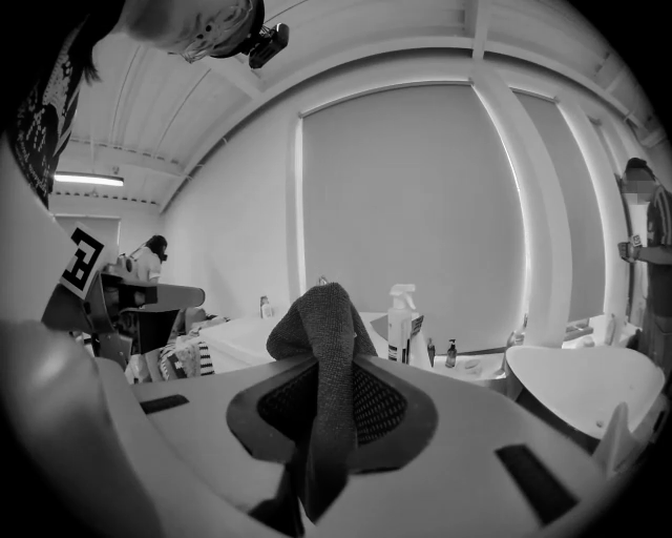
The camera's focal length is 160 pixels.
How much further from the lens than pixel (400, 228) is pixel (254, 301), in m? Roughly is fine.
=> Estimated 0.26 metres.
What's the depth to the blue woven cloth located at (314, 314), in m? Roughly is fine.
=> Around 0.10 metres.
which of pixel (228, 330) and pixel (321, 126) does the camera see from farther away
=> It's pixel (321, 126).
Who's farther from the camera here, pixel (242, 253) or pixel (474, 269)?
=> Pixel (242, 253) is further away.
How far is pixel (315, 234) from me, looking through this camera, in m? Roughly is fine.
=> 1.11 metres, roughly.
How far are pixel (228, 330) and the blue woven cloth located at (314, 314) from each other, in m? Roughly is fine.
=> 0.87 metres
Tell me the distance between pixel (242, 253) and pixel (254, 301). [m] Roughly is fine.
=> Close to 0.42 metres.
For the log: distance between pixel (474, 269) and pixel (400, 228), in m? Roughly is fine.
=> Roughly 0.51 metres.
